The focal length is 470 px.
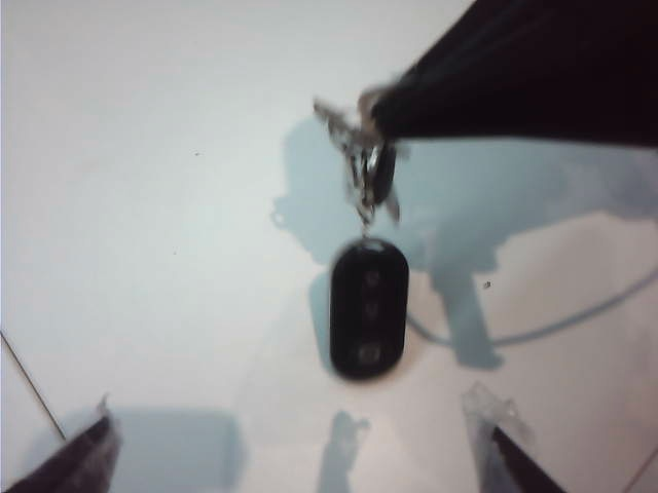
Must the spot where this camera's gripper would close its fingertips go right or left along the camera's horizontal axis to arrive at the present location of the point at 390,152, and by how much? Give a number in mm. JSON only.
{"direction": "right", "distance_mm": 27}

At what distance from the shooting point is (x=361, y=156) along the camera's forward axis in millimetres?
159

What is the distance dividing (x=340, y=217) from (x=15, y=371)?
0.545 ft

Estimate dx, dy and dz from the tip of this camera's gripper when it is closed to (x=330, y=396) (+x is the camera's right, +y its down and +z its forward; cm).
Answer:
(0.6, 3.1, 12.1)

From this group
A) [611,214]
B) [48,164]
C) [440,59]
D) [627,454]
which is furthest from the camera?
[611,214]

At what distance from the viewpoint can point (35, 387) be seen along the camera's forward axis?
203mm

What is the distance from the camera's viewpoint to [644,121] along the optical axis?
0.135 meters

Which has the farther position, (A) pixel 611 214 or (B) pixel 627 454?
(A) pixel 611 214

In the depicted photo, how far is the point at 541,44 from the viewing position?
0.119 metres

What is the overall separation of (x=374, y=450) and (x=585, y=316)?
132 millimetres

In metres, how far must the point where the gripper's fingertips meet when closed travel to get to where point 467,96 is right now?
0.101

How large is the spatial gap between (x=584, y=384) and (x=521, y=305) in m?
0.048

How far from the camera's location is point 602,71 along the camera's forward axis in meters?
0.123

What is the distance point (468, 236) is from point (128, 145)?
0.630 ft

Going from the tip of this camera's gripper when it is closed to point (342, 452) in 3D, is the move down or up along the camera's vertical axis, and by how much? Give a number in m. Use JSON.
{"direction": "down", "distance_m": 0.053}

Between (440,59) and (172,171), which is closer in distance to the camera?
(440,59)

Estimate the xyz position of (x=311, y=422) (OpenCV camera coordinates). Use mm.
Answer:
(-12, 79, 211)

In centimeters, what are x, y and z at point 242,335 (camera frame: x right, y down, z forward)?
(-4.5, 4.2, 22.2)

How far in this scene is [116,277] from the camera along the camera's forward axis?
0.741ft

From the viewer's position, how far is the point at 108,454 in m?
0.086

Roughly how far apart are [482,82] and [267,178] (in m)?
0.149

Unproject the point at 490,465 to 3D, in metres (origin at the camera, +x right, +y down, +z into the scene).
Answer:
(0.027, 0.039, 0.083)

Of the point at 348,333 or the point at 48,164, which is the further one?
the point at 48,164

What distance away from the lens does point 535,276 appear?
0.252m

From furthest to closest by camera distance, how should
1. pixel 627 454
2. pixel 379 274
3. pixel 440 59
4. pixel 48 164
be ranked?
pixel 48 164 → pixel 627 454 → pixel 379 274 → pixel 440 59

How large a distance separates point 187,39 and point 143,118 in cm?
6.3

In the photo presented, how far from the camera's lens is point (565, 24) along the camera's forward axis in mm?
115
